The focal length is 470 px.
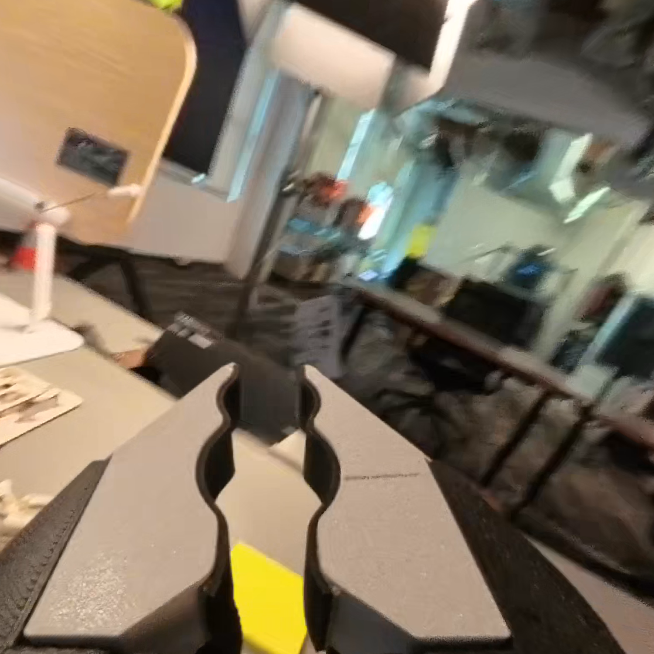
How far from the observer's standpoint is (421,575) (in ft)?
0.23

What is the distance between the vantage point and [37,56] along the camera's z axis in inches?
19.63

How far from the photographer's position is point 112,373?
555mm

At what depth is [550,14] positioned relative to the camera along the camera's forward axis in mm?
4743

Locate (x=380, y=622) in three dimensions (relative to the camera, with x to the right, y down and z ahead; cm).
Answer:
(0.7, 4.1, 6.1)

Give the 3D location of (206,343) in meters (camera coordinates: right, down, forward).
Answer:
(-0.182, 0.030, 0.688)

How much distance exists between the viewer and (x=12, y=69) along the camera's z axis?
0.50m

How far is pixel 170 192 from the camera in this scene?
173.66 inches

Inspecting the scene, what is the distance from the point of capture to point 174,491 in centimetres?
8.1

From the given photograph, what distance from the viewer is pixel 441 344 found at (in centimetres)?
304.6

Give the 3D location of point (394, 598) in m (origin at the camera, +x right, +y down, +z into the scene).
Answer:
(0.010, 0.040, 0.064)

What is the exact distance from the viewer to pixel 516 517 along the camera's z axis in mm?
2360
